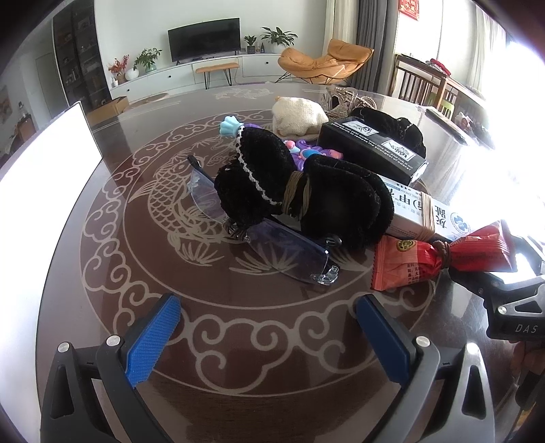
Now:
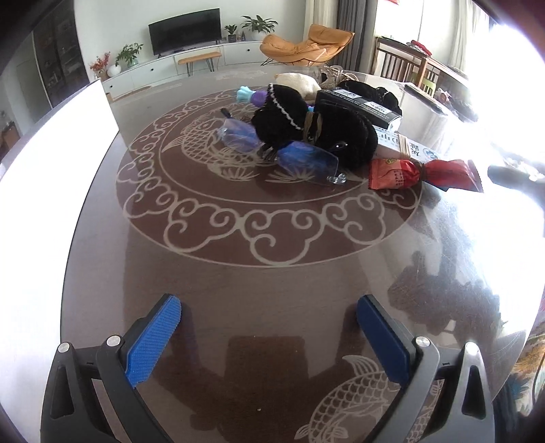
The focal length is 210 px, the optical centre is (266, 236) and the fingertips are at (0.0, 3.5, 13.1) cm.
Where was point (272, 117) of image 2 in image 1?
[238, 182]
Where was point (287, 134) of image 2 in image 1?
[260, 211]
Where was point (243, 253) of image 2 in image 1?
[187, 371]
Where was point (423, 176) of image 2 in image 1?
[446, 262]
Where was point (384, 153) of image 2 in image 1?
[400, 225]
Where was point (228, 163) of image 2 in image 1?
[190, 233]
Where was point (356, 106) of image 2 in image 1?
[370, 149]
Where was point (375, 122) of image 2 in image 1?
[393, 174]
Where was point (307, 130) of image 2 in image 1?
[287, 204]
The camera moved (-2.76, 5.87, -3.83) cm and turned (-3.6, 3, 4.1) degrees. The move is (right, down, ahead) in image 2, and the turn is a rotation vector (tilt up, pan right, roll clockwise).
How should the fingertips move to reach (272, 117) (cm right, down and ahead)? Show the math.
Match in image 1: (238, 182)
Lens distortion: too large to triangulate
Depth ≈ 14.1 cm
Right of the camera ≈ 0.5 cm
Down from the camera ≈ -9.0 cm
From the fingertips = (right, down, depth) - fingertips = (0.5, -9.0, 14.1) - (0.0, 3.5, 13.1) = (0.5, -12.5, 1.0) cm
Would the fingertips close on that exact spot? no
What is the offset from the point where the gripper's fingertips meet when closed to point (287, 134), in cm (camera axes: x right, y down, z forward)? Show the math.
Match in image 1: (260, 211)
Lens distortion: too large to triangulate
Depth ≈ 14.8 cm
Right of the camera ≈ 1.6 cm
Down from the camera ≈ -7.9 cm
From the fingertips = (right, down, depth) - fingertips = (1.6, -7.9, 14.8) - (0.0, 3.5, 13.1) = (1.6, -11.4, 1.7) cm
Would the fingertips close on that exact spot? no
